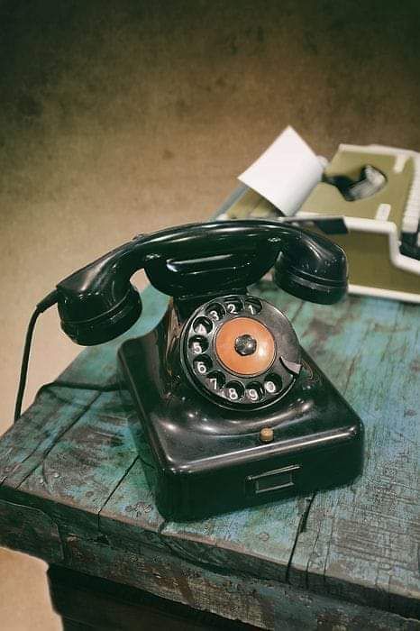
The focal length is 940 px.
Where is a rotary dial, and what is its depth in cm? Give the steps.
Pixel: (241, 351)
Edge pixels: (187, 322), (294, 380)
Span in pixels = √((294 − 187)² + (380 − 322)²) = 122 px
Actual span ≈ 8.3 cm
Distance = focal length × actual span ÷ span in pixels = 940 × 8.3 ÷ 122 = 64.0 cm
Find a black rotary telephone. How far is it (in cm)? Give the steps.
Pixel: (223, 363)
Edge pixels: (158, 233), (285, 496)
Span in pixels = √((285 − 158)² + (496 − 233)²) = 292 px
Actual span ≈ 19.5 cm
Distance = focal length × actual span ÷ span in pixels = 940 × 19.5 ÷ 292 = 62.8 cm
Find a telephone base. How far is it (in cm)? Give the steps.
Pixel: (232, 442)
Edge pixels: (131, 420), (361, 458)
Span in pixels = √((361 − 131)² + (458 − 420)²) = 233 px
Actual span ≈ 15.1 cm
Distance = focal length × actual span ÷ span in pixels = 940 × 15.1 ÷ 233 = 60.9 cm
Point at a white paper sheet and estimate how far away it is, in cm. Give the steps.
Pixel: (285, 172)
Edge pixels: (269, 200), (304, 141)
Span in pixels = √((304 − 269)² + (200 − 141)²) = 69 px
Actual span ≈ 6.9 cm
Distance = focal length × actual span ÷ span in pixels = 940 × 6.9 ÷ 69 = 94.0 cm
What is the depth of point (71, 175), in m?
1.237
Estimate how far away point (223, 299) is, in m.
0.662
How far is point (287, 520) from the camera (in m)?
0.605
